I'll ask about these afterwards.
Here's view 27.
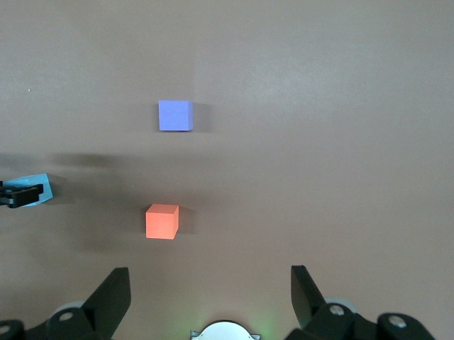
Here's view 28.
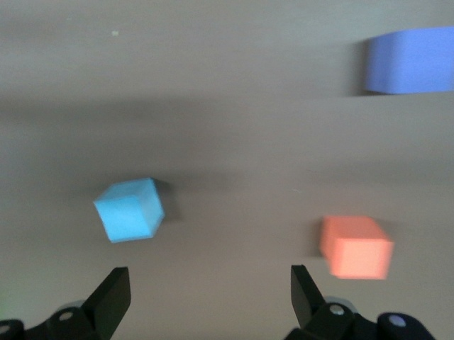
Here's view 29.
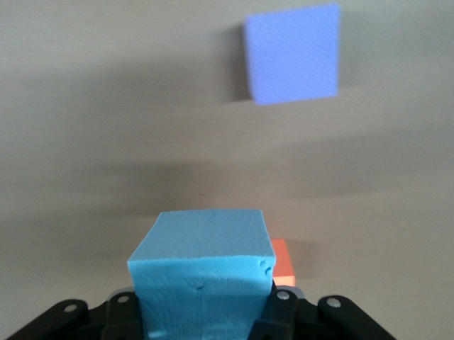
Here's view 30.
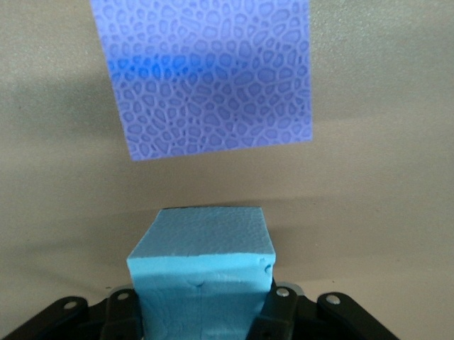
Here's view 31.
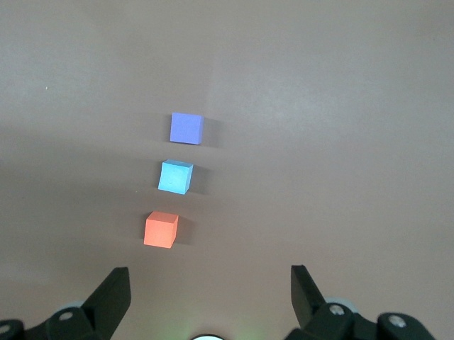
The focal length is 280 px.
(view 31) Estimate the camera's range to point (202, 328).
As far as I can tell, point (202, 328) is 718 mm from the camera.
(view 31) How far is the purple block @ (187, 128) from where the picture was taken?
The purple block @ (187, 128) lies at roughly 574 mm from the camera.
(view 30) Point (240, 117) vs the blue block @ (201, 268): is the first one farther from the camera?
Yes.
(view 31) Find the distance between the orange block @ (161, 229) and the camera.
Along the camera's viewing axis, the orange block @ (161, 229) is 612 mm out.
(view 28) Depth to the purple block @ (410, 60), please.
The purple block @ (410, 60) is at a depth of 270 mm.
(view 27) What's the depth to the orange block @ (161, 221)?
The camera is separated from the orange block @ (161, 221) by 603 mm.
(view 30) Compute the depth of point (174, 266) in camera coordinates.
Looking through the camera, point (174, 266) is about 109 mm away.
